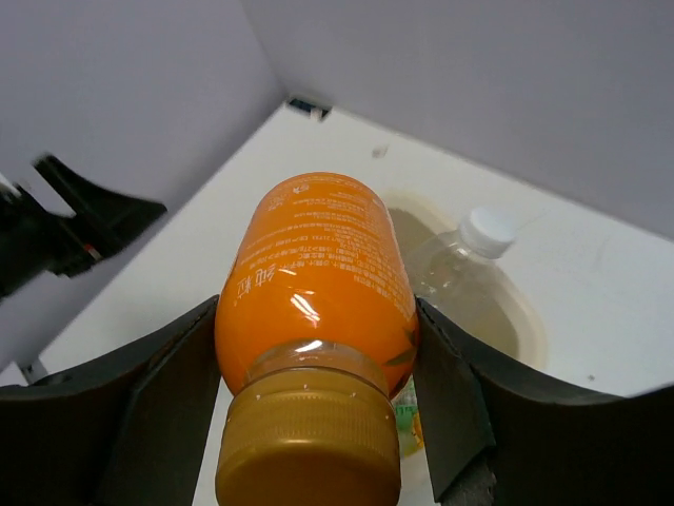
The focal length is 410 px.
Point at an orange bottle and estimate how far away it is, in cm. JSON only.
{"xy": [317, 334], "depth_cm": 10.3}
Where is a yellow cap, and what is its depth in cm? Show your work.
Position in the image: (310, 436)
Edge pixels: (223, 437), (396, 437)
Size in pixels = 396 - 223 = 173 px
Physical size ≈ 3.7 cm
Distance from the camera = focal length · physical size / size in pixels = 410 · 3.7 / 173 = 8.8 cm
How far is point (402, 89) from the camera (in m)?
0.64
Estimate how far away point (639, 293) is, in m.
0.50
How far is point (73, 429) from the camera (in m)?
0.06
